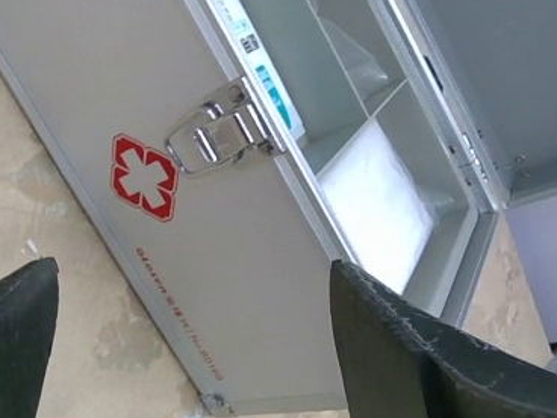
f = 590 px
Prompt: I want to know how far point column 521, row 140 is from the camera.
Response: Roughly 36.4 centimetres.

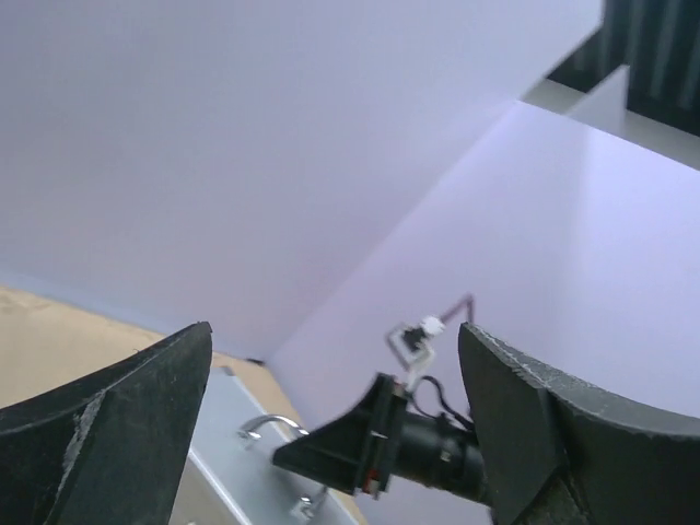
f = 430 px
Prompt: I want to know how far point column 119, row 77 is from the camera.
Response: Roughly 52.7 centimetres.

